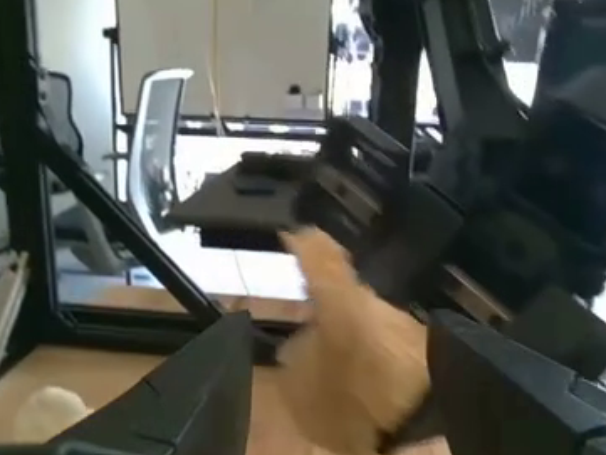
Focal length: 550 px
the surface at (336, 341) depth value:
15.7cm
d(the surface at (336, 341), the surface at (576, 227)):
10.3cm
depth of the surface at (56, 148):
54.4cm
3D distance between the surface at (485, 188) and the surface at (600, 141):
4.4cm
